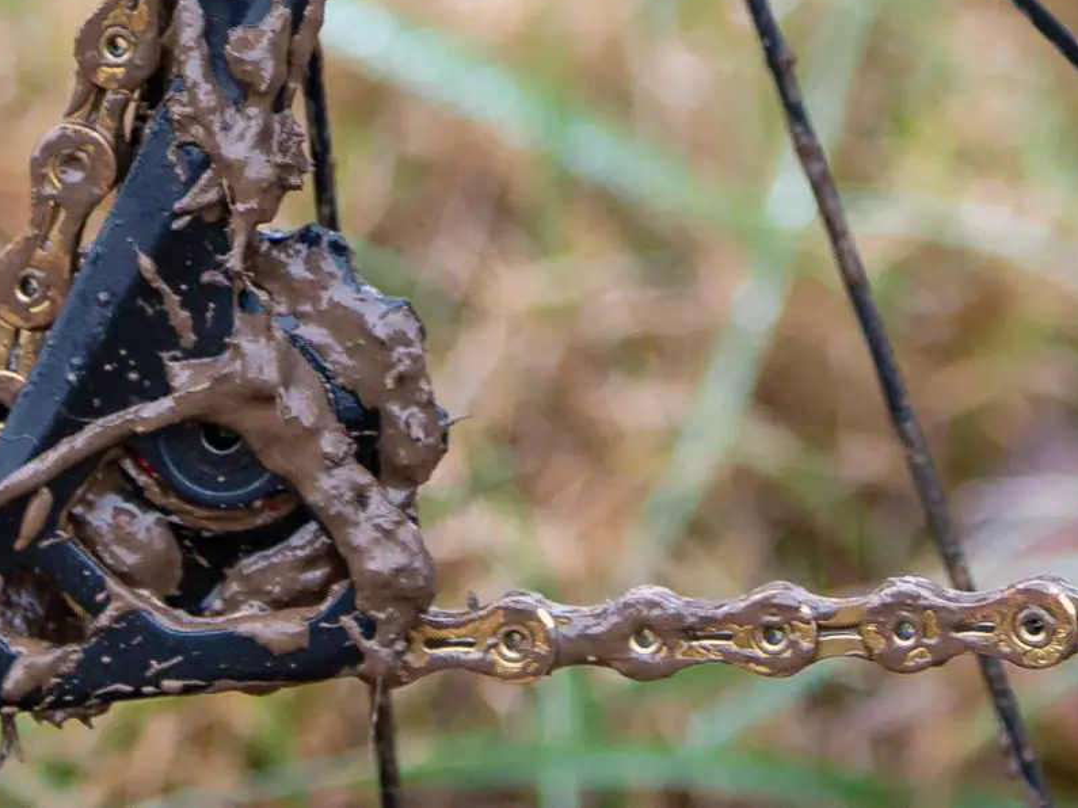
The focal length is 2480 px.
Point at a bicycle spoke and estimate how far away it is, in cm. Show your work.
Position in the image: (334, 224)
Opposite edges: (313, 52), (391, 807)
Size in pixels = sqrt((391 - 313)^2 + (807 - 52)^2) = 759 px
Actual size ≈ 8.1 cm
Distance = focal length * actual size / size in pixels = 2480 * 8.1 / 759 = 26.5 cm
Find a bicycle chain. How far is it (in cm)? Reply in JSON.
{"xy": [79, 157], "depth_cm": 23.5}
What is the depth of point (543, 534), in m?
0.40
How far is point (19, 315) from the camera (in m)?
0.24
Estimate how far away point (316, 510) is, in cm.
23.5
